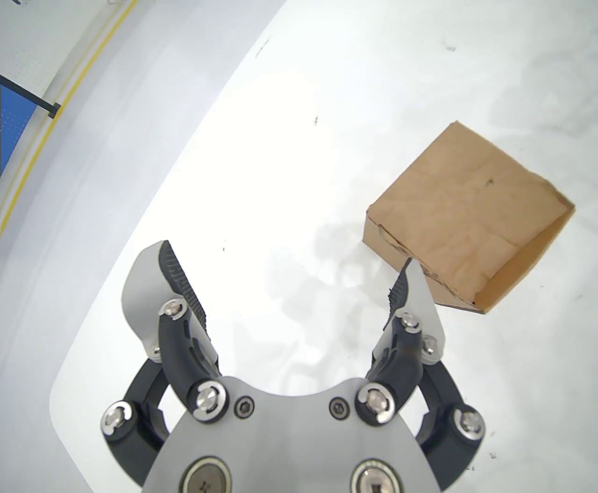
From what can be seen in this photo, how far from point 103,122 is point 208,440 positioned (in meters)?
2.090

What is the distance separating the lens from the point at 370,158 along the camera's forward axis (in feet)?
0.730

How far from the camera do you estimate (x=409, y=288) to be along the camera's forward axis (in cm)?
9.5

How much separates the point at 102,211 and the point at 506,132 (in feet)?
5.632

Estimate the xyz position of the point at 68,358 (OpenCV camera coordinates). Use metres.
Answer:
(-0.319, 0.154, 0.298)

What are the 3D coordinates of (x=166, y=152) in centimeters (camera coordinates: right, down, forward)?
(-69.6, -55.2, 122.4)

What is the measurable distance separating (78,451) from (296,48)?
2.015 feet

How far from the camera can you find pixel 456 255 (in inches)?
4.85

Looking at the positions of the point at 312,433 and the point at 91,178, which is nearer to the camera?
the point at 312,433

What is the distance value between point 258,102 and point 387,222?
0.779ft

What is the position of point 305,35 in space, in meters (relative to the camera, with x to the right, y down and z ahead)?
(0.019, -0.274, 0.269)

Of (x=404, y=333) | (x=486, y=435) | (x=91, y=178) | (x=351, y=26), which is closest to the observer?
(x=404, y=333)

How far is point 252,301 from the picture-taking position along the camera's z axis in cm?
23.4

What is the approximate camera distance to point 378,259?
0.206 m

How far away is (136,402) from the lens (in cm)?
7.0

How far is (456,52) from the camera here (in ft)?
0.698

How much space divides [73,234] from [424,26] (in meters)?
1.865

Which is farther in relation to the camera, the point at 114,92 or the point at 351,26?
the point at 114,92

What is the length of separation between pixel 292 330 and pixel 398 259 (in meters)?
0.118

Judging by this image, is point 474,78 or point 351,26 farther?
point 351,26

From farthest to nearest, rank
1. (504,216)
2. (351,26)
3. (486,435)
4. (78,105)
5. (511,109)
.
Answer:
(78,105)
(351,26)
(511,109)
(486,435)
(504,216)

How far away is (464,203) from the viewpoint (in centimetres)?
12.6

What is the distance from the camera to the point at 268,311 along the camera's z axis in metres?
0.227
